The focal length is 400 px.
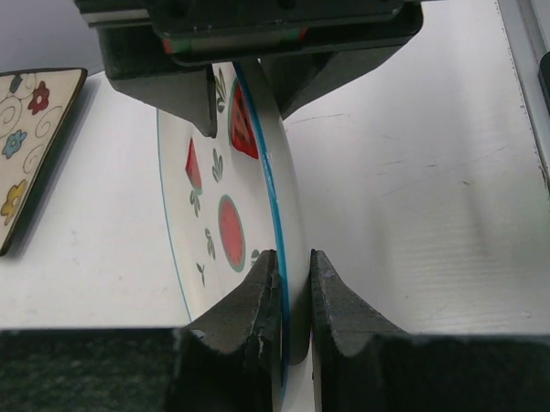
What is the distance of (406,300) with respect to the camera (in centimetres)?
22.0

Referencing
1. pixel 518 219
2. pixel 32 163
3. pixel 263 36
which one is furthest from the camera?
pixel 32 163

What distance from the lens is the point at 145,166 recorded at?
0.358 meters

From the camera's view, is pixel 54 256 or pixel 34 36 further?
pixel 34 36

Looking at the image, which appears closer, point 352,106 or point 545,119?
point 545,119

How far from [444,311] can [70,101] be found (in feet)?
1.332

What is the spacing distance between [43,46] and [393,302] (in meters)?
0.525

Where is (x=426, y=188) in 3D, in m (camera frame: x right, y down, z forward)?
(0.091, -0.011, 0.234)

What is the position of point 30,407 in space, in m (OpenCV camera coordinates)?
(-0.018, 0.015, 0.029)

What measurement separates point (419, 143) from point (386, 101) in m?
0.042

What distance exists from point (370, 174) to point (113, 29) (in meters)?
0.198

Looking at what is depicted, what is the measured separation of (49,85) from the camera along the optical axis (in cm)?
45.4

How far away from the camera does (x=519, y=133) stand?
0.722ft

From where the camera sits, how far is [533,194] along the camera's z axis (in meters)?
0.205

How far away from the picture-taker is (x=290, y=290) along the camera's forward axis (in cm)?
10.9

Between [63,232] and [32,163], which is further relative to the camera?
[32,163]

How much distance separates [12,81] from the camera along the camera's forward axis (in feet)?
1.617

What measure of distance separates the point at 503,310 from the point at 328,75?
0.539ft

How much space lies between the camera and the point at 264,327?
0.079 metres

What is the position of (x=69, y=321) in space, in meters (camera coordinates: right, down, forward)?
(-0.171, 0.095, 0.330)

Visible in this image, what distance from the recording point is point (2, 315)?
0.371 meters

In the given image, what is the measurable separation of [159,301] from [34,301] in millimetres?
145

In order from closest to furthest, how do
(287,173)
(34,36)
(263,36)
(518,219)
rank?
(263,36)
(287,173)
(518,219)
(34,36)
